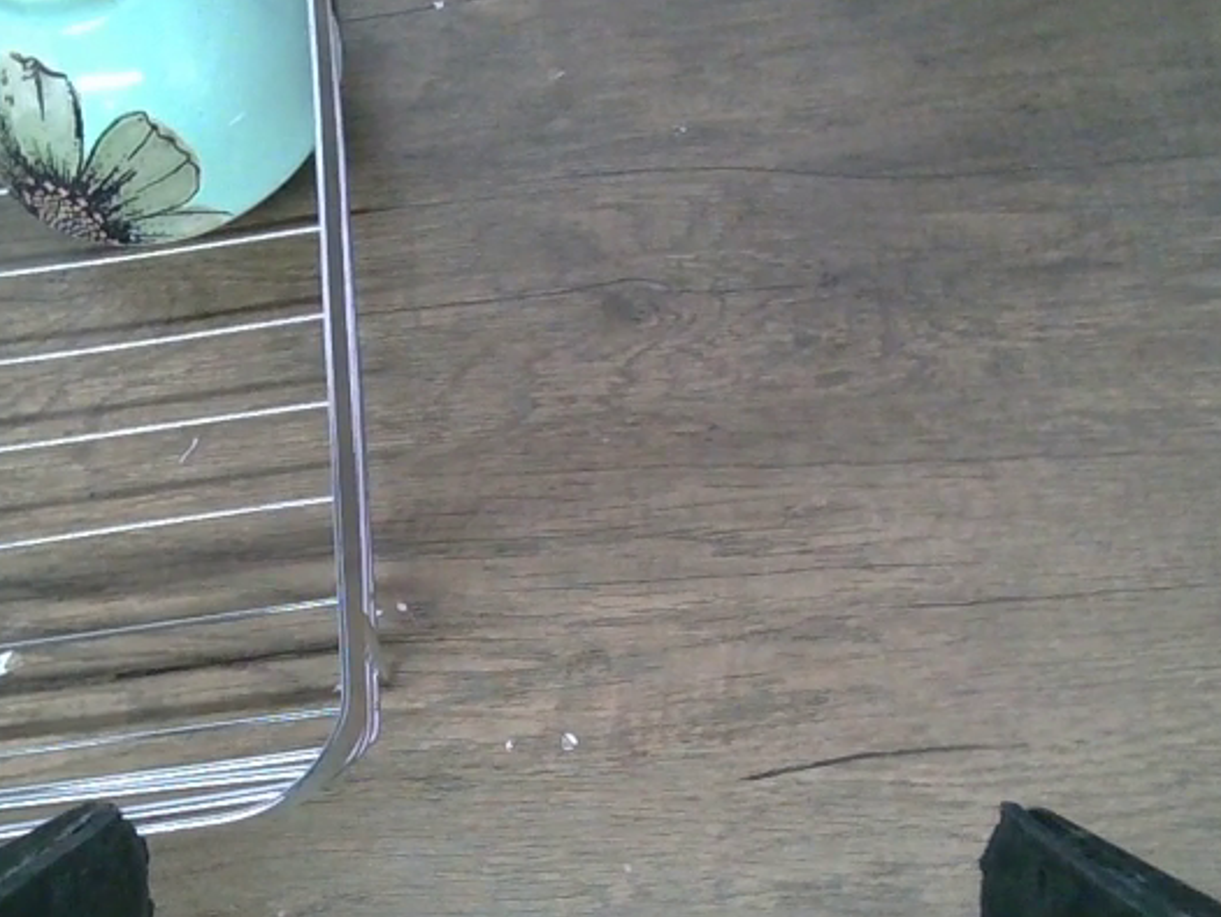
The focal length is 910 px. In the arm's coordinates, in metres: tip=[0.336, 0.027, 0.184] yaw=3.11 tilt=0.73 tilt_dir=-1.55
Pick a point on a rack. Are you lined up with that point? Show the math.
Rack: pixel (94, 558)
Where the gripper would land if it went straight down: (591, 827)
Error right in the picture ≈ -0.157 m
Error up in the picture ≈ 0.081 m
Picture right, in the arm's axes = (cos(yaw), sin(yaw)) = (cos(3.11), sin(3.11)) = (-1.000, 0.032)
Picture up, in the arm's axes = (-sin(yaw), cos(yaw)) = (-0.032, -1.000)
Move = error right × picture right + error up × picture up = -0.157 × (-1.000, 0.032) + 0.081 × (-0.032, -1.000) = (0.154, -0.086) m
Target = tip + move = (0.336, 0.027) + (0.154, -0.086) = (0.490, -0.059) m
Distance to move = √(0.154² + (-0.086)²) = 0.176 m
Lined up (within 0.02 m)? 0.176 ≥ 0.02, so no
